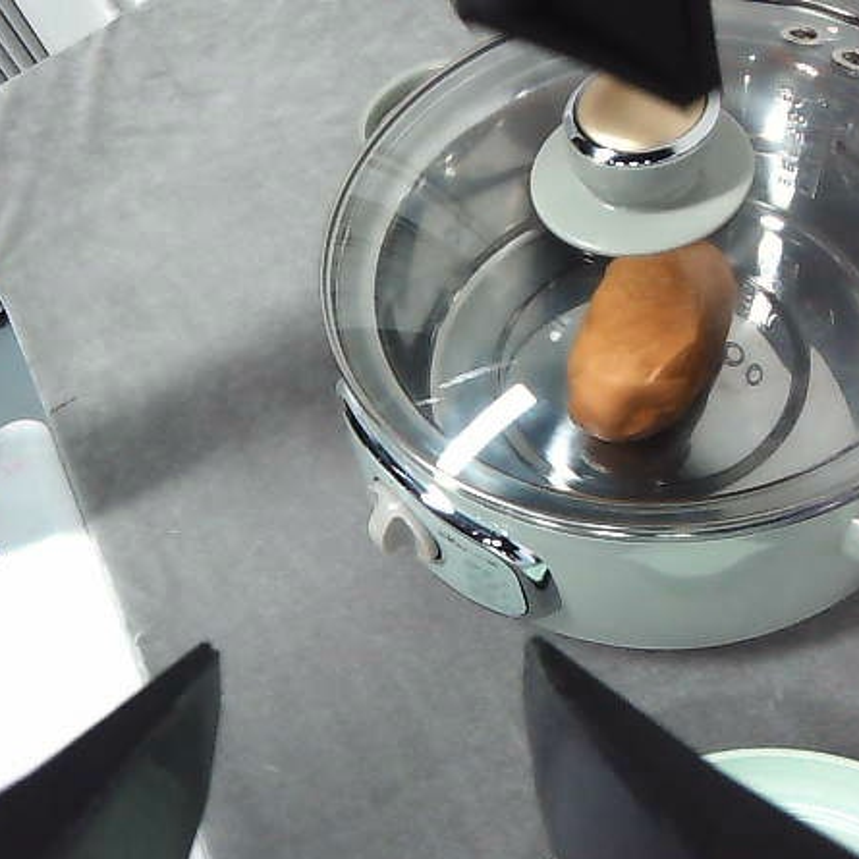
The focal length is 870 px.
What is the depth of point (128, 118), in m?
0.640
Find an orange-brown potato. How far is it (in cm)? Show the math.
Pixel: (649, 342)
Opposite edges: (588, 312), (718, 368)
Size in pixels = sqrt((718 - 588)**2 + (368 - 312)**2) = 142 px
Real size ~ 5.7 cm
Distance = focal length * real size / size in pixels = 870 * 5.7 / 142 = 34.9 cm
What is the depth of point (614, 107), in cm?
27.1
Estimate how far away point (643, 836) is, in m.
0.082
